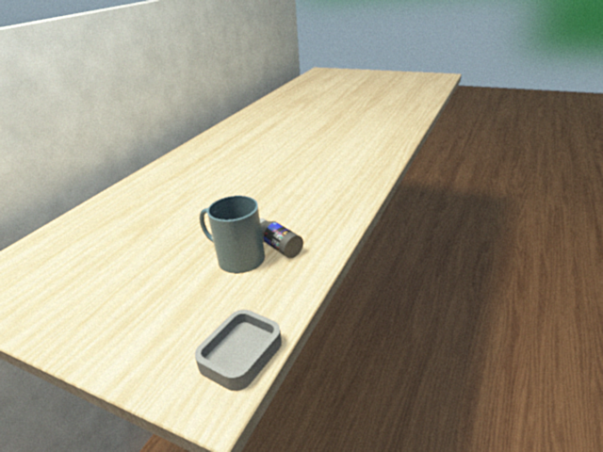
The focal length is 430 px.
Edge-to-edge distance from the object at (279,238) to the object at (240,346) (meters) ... 0.14
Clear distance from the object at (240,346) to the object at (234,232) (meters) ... 0.11
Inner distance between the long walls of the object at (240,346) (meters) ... 0.06
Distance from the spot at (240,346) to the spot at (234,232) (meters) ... 0.18
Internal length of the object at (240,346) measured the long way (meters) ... 0.09
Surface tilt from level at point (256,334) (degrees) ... 0
